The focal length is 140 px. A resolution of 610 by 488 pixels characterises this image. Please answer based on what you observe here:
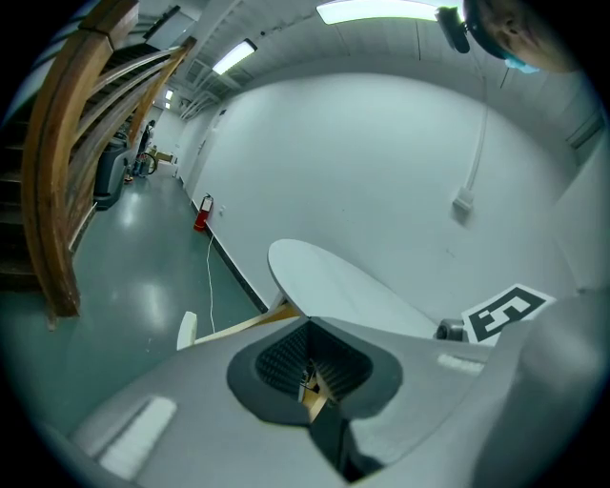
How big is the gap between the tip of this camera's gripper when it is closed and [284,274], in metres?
0.176

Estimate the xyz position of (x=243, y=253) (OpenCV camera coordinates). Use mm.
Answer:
(-550, 60, 1193)

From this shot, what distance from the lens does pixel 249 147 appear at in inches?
49.74

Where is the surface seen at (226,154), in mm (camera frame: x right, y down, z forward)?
(-1019, -1163, 1508)

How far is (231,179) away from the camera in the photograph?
1.374 meters

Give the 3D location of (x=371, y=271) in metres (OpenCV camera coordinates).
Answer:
(0.329, 0.127, 0.690)

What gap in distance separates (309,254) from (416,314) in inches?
20.56

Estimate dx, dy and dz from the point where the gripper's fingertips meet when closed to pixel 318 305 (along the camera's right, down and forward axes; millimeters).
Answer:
(13, 51, 131)

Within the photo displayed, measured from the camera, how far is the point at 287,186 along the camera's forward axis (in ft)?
3.215

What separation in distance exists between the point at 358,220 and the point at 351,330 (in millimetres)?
719

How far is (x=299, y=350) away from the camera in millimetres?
89

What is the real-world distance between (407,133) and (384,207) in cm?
47.3

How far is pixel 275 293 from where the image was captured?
0.994 m

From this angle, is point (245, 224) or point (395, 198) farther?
point (245, 224)

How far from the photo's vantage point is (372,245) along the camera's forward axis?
0.694m

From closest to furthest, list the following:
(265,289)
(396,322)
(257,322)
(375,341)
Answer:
(375,341), (257,322), (396,322), (265,289)

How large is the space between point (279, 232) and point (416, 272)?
84.8 centimetres

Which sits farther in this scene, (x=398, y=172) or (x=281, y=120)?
(x=281, y=120)

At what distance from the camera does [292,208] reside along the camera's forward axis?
94.9 cm

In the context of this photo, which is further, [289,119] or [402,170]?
[289,119]

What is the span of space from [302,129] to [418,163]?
33.98 inches

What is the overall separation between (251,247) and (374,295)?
3.262 ft

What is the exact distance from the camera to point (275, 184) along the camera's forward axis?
1.036 metres

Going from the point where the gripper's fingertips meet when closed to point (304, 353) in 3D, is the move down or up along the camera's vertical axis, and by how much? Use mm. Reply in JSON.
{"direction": "down", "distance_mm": 28}

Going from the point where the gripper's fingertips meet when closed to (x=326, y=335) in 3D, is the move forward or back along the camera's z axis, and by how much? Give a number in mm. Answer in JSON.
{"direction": "back", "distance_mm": 26}

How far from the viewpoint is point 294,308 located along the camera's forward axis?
214 mm

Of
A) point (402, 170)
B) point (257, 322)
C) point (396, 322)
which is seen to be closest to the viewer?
point (257, 322)
